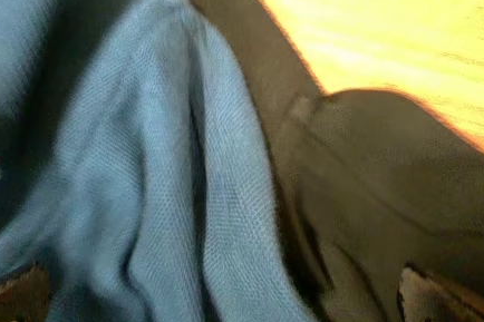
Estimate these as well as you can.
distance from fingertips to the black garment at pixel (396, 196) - 6.3 centimetres
